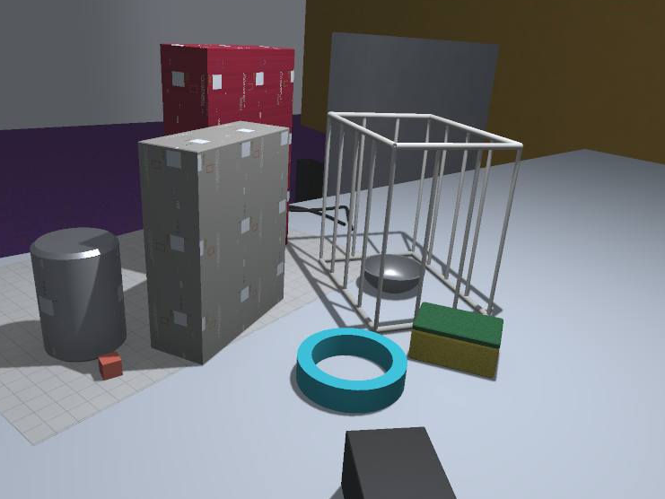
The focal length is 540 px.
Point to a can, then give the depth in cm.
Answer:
(79, 293), 47.9 cm

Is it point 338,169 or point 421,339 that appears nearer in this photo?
point 421,339

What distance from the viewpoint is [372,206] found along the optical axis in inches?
40.39

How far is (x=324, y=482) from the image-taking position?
1.287 feet

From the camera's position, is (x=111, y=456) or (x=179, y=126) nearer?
(x=111, y=456)

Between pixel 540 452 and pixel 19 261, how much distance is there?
649 mm

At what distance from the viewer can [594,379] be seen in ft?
1.759

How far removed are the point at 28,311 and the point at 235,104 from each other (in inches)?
12.67

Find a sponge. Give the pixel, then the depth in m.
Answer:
[456,339], 0.524 m

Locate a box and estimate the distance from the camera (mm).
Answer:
(213, 233), 484 mm

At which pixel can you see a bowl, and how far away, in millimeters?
[393, 271], 725 millimeters

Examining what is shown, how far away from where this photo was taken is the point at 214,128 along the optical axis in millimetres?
539

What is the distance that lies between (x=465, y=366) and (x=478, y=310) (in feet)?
0.429

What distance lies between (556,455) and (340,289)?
318mm

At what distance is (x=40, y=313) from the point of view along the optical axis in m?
0.496

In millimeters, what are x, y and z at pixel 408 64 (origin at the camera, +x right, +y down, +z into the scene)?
(262, -637, 1839)

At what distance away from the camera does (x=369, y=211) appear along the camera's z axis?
583 millimetres

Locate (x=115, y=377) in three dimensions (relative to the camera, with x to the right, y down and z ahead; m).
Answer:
(-0.196, 0.115, 0.490)

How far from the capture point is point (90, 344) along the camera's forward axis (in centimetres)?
50.0

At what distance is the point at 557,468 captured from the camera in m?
0.419

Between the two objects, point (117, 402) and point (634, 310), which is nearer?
point (117, 402)
